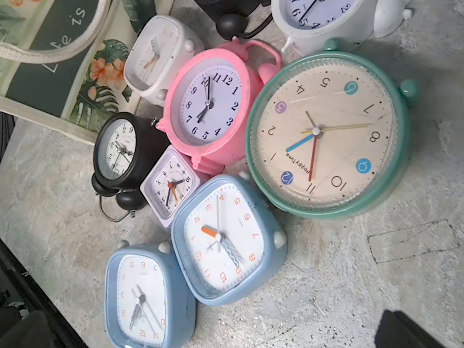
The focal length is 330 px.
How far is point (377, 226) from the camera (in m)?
0.256
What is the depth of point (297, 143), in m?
0.276
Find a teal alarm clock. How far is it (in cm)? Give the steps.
Location: (328, 119)
Edges: (258, 97), (401, 174)
Apparent size = sqrt((401 - 258)^2 + (174 - 97)^2) = 162 px
Physical size ≈ 12.5 cm
Depth = focal length * physical size / apparent size = 330 * 12.5 / 162 = 25.5 cm
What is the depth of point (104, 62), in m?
0.410
